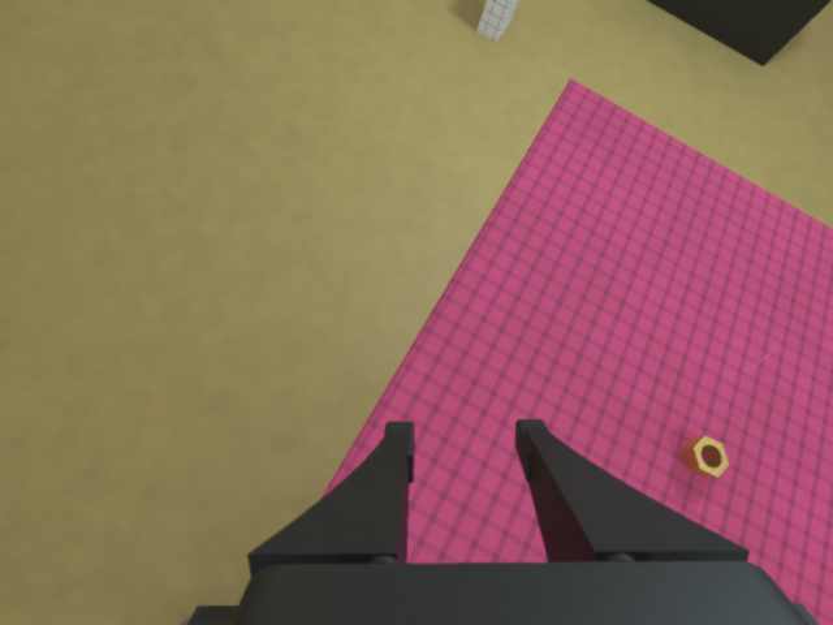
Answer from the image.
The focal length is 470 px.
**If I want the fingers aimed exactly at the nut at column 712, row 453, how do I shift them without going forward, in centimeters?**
Right by 15.5 centimeters, down by 8.5 centimeters

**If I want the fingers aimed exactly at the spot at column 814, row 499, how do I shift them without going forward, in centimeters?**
Right by 21.9 centimeters, down by 11.5 centimeters

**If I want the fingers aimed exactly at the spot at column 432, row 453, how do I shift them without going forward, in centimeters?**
Left by 0.7 centimeters, down by 7.1 centimeters

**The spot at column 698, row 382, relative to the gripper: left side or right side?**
Right

